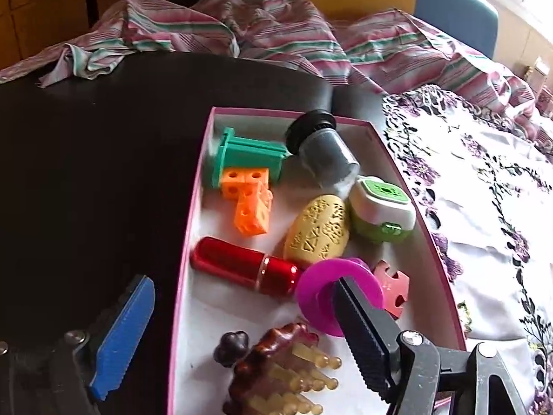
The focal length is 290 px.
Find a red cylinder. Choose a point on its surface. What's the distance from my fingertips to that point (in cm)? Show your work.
Where the fingertips would meet: at (241, 276), depth ≈ 13.1 cm
Red cylinder: at (245, 267), depth ≈ 17.8 cm
Forward = object depth - fingertip depth = 17.8 - 13.1 = 4.7 cm
Right of the fingertips ≈ 0.2 cm
Down from the fingertips ≈ 0.7 cm
Straight-line distance = sqrt(forward^2 + right^2 + down^2) = sqrt(4.7^2 + 0.2^2 + 0.7^2) = 4.8 cm
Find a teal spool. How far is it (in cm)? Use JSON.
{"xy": [245, 158], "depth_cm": 24.5}
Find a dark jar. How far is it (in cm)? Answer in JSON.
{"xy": [326, 155], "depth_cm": 24.4}
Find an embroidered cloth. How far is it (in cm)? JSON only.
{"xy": [487, 202], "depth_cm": 28.9}
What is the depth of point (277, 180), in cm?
25.7
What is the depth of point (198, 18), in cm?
56.8
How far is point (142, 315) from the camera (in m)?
0.10
